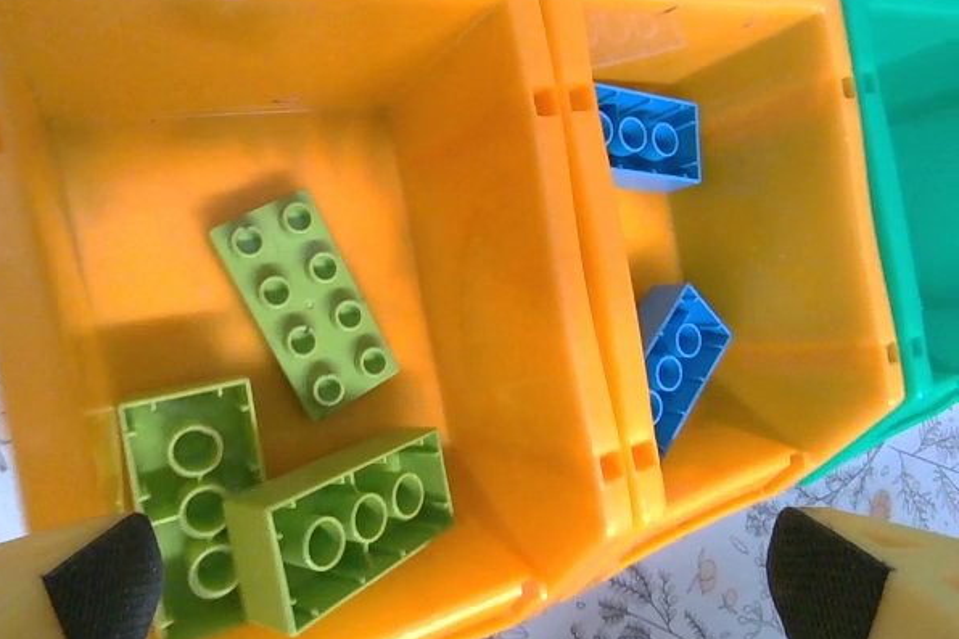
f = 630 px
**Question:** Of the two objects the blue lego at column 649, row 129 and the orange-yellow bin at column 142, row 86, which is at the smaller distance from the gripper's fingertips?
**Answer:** The orange-yellow bin

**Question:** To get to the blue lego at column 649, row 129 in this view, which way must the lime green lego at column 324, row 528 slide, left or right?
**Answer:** Right

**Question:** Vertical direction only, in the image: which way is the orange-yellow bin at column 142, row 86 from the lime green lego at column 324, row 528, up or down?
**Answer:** Up

